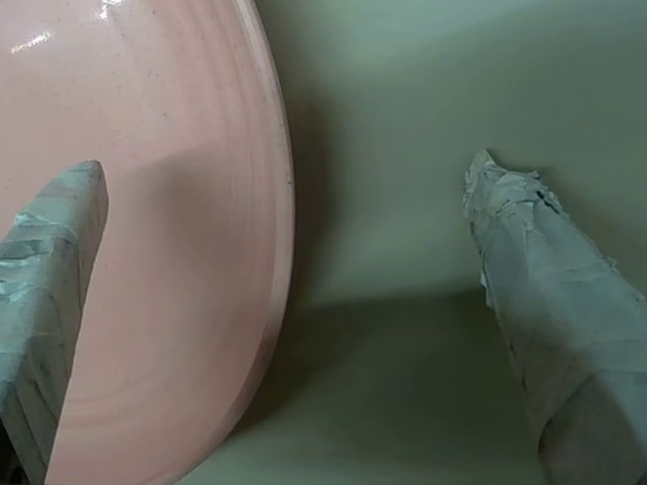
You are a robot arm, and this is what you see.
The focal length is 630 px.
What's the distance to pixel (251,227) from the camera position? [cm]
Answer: Maybe 14 centimeters.
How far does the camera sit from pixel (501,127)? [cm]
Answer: Estimated at 13 centimeters.
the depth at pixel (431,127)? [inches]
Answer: Depth: 5 inches.
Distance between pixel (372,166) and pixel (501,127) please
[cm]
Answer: Approximately 3 centimeters.
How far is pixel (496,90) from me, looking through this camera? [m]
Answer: It's 0.12 meters away.
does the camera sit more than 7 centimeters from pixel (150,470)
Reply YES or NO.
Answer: YES
